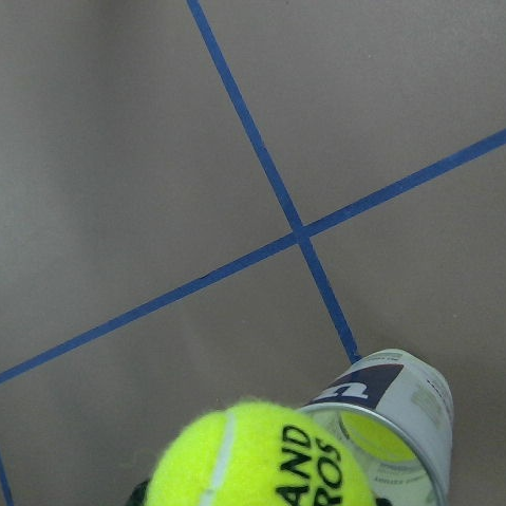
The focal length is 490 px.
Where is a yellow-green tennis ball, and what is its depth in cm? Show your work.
Location: (255, 453)
Edge pixels: (164, 454), (350, 454)
Size in pixels = 350 - 164 = 186 px
True size: about 5.1 cm
Distance = focal length * true size / size in pixels = 490 * 5.1 / 186 = 13.4 cm
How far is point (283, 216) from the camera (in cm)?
40.9
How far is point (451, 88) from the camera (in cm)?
36.1
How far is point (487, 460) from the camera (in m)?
0.341
